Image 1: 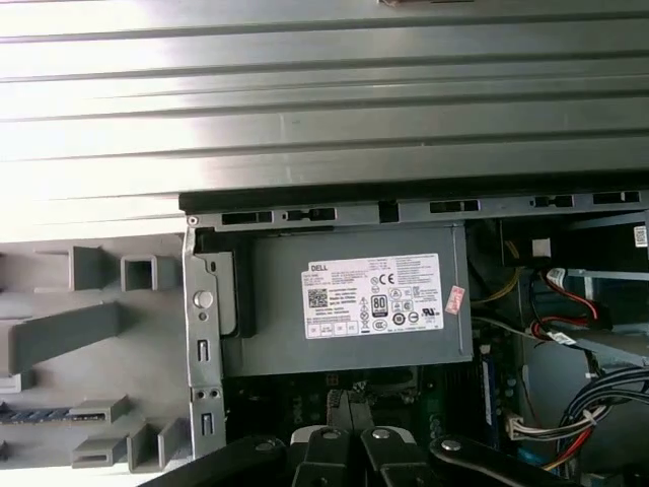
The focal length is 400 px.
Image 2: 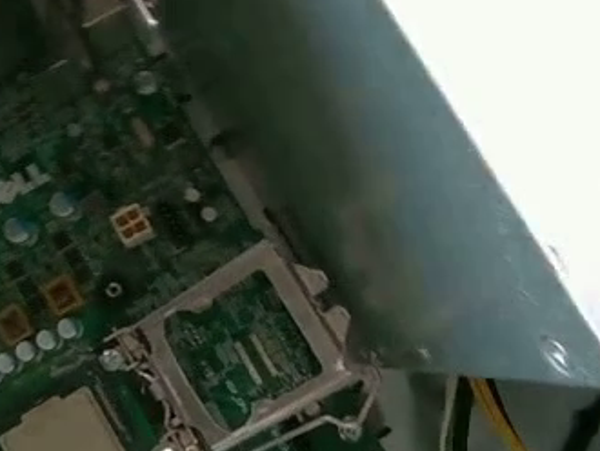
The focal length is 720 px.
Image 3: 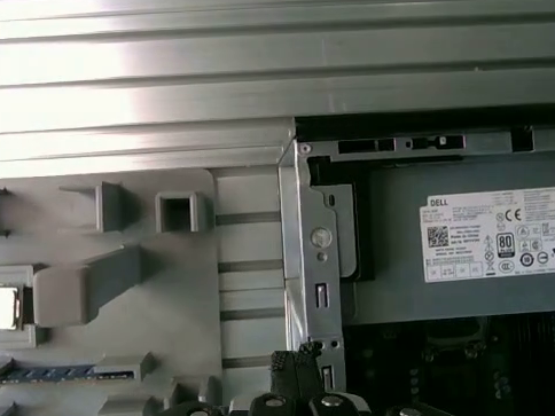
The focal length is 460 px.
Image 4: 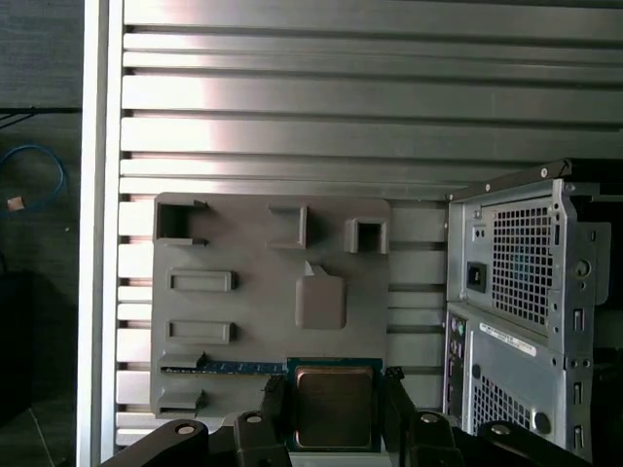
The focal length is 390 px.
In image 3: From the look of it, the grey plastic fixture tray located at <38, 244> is 14.4 inches from the camera.
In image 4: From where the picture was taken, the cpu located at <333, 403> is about 5.8 inches away.
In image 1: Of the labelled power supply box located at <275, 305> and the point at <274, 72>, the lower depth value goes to the labelled power supply box located at <275, 305>.
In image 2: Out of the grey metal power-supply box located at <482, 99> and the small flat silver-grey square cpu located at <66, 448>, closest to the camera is the grey metal power-supply box.
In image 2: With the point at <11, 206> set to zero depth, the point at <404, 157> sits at -4.0 inches.
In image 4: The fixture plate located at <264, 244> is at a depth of 14.1 inches.
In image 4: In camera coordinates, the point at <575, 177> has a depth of 7.8 inches.
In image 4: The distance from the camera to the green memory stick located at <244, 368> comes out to 13.6 inches.
